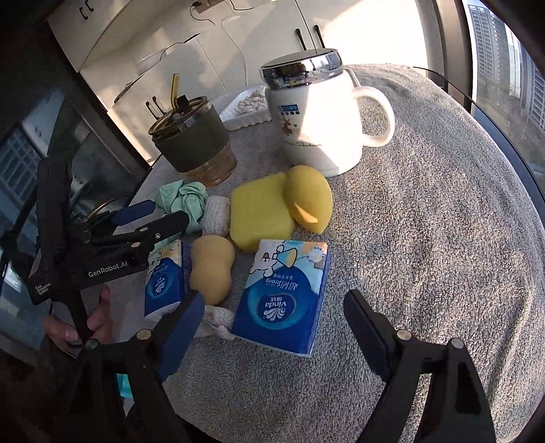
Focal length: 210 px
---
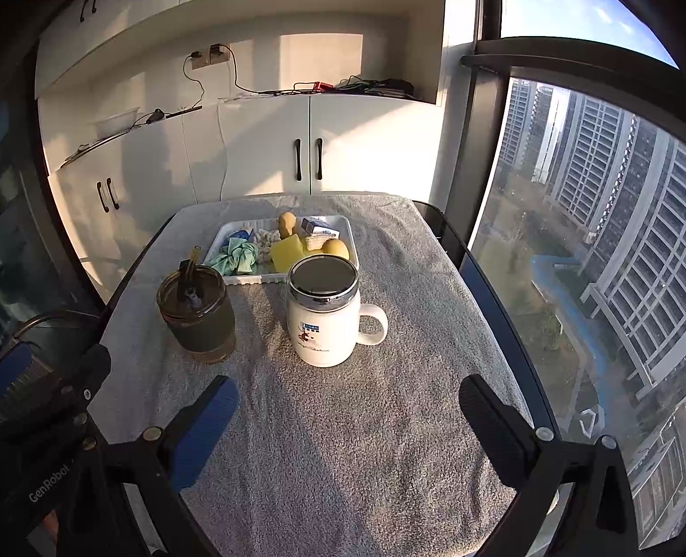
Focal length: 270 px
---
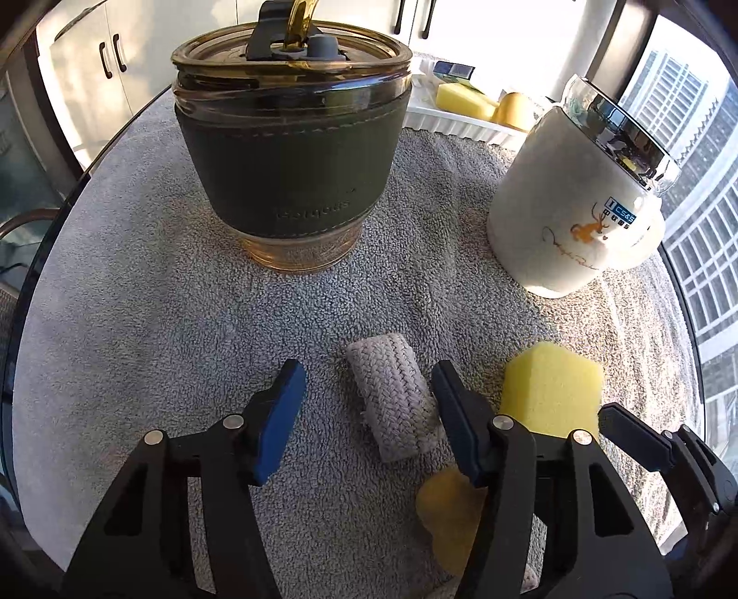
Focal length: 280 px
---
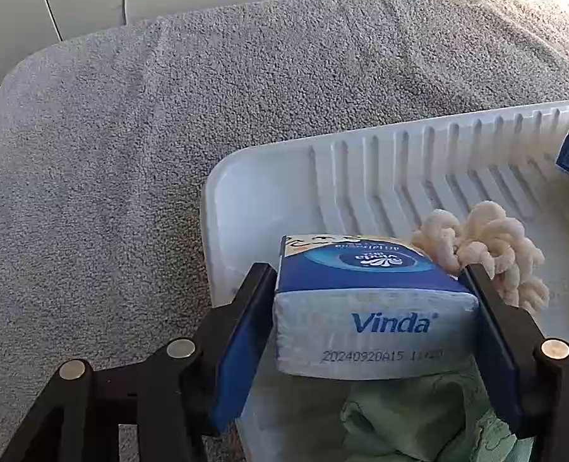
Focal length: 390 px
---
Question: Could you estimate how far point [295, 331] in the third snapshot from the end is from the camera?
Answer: It's about 0.299 m away.

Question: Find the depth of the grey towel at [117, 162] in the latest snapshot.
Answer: The camera is 0.217 m from the grey towel at [117, 162] in the latest snapshot.

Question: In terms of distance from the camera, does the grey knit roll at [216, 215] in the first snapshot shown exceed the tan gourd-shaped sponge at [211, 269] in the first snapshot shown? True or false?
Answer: true

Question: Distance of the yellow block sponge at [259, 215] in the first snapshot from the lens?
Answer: That's 0.174 m.

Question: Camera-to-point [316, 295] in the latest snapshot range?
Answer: It's about 0.096 m away.

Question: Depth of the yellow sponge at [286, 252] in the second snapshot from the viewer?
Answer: The camera is 0.449 m from the yellow sponge at [286, 252] in the second snapshot.

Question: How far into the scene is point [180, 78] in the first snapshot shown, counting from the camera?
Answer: 0.627 m or so.

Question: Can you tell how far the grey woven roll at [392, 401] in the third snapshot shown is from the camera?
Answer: Roughly 0.102 m.

